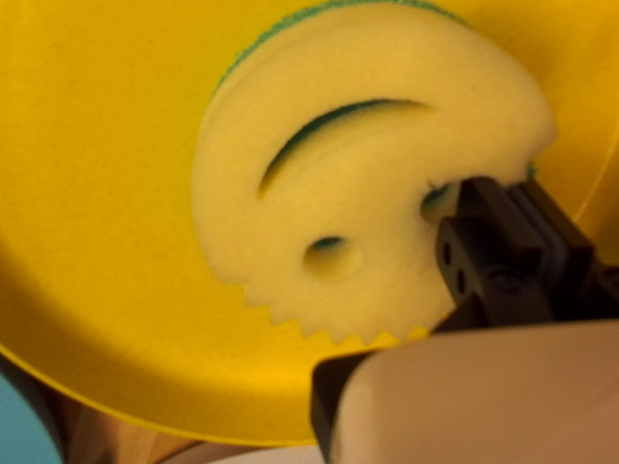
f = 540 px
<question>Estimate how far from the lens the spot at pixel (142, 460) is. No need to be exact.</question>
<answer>Approximately 25 centimetres.</answer>
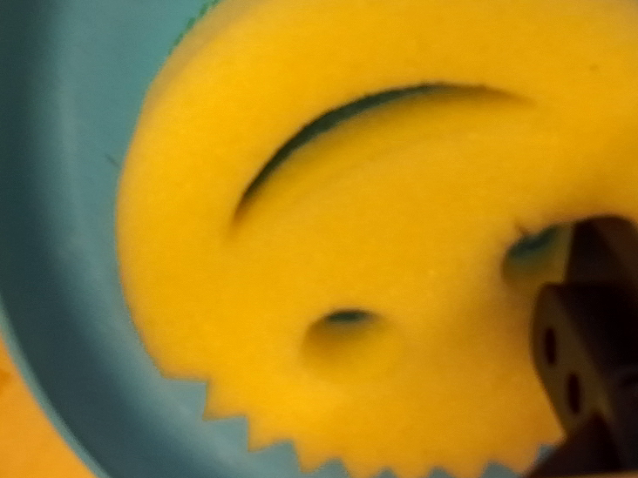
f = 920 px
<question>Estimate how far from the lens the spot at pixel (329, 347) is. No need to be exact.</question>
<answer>Approximately 17 centimetres.</answer>
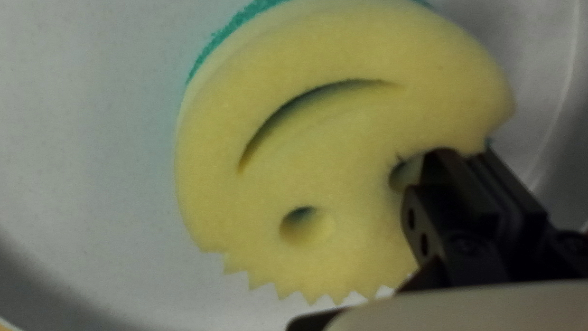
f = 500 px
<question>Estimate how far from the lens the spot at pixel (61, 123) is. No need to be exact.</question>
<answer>Approximately 17 centimetres.</answer>
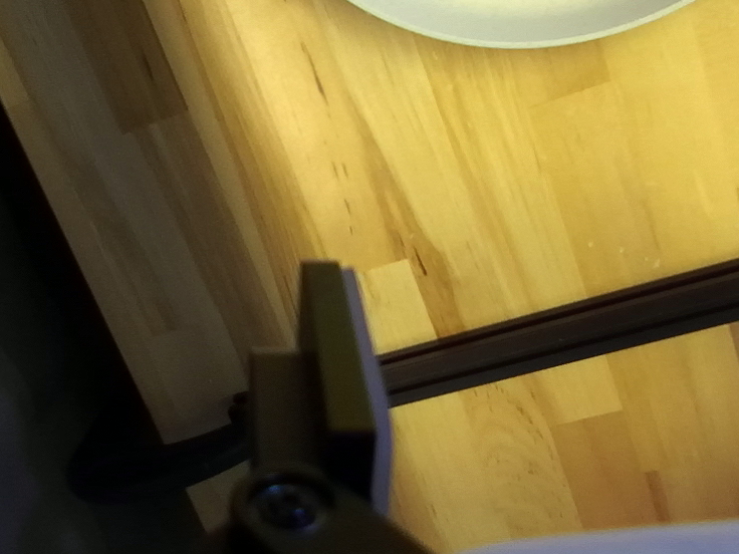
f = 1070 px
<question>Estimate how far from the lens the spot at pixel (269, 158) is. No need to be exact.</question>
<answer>Approximately 49 centimetres.</answer>
